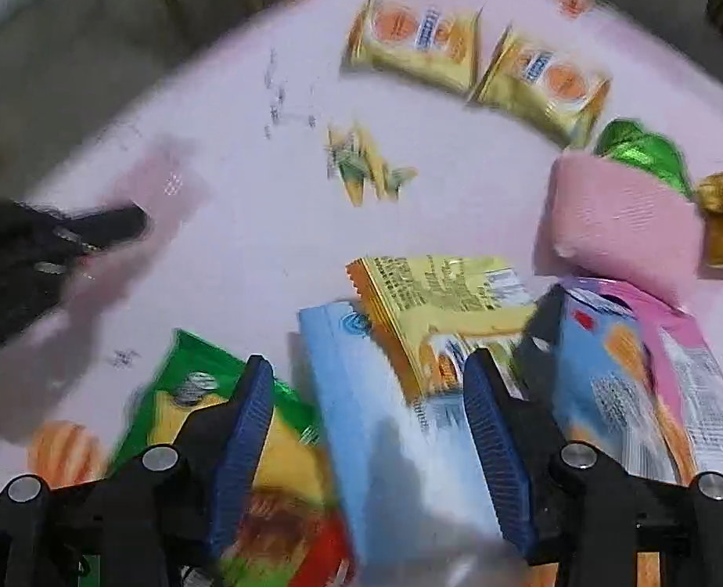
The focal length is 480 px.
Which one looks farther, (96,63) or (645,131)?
(96,63)

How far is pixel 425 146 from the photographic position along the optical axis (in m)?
0.310

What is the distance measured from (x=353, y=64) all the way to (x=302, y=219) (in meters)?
0.139

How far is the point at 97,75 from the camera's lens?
99.7 centimetres

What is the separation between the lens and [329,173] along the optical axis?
30.3 centimetres

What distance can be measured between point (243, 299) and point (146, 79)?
38.46 inches

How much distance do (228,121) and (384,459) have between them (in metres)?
0.252

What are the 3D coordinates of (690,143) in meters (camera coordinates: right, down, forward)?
(0.272, -0.117, 0.316)

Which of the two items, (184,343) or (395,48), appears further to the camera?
(395,48)

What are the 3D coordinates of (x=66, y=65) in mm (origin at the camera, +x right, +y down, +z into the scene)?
(-810, -598, 1021)

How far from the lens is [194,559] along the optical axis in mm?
68

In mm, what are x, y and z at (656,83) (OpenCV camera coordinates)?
(262, -179, 337)

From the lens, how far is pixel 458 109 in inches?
12.70

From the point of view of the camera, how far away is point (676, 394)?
0.184 metres

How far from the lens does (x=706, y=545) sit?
53mm

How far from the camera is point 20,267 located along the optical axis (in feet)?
0.552

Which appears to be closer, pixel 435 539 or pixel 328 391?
pixel 435 539

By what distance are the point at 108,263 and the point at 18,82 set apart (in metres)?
1.228

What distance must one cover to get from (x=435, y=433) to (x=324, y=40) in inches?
12.15

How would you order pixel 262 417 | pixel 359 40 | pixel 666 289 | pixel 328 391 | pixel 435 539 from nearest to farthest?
pixel 262 417 → pixel 435 539 → pixel 328 391 → pixel 666 289 → pixel 359 40

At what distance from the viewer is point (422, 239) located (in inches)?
11.30

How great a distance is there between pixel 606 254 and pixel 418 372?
14.2 centimetres

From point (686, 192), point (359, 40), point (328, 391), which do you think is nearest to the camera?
point (328, 391)
